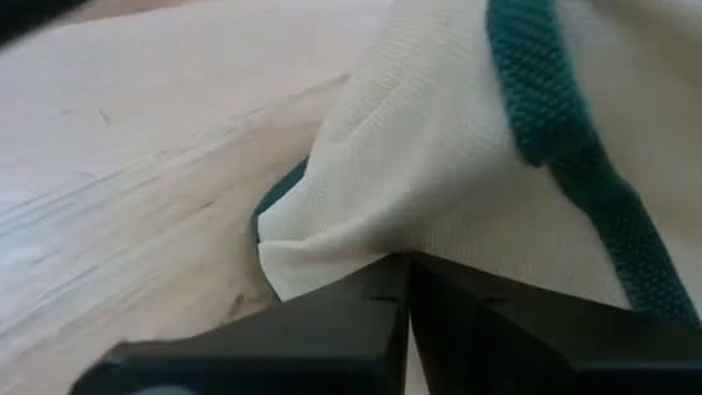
Between pixel (449, 380) and pixel (288, 135), the one lying at greater depth is pixel (288, 135).
Seen from the camera, pixel (585, 206) lies at a depth of 10 centimeters.
Taking depth into account, pixel (71, 60) and pixel (585, 206) are 15 centimeters apart.
Taking depth into account, pixel (449, 380) and pixel (667, 135) are 8 centimeters apart.
Checking pixel (667, 135) against pixel (338, 53), the farther from the camera turns out to be pixel (338, 53).
Pixel (288, 135) and pixel (338, 53) are 5 centimeters apart.
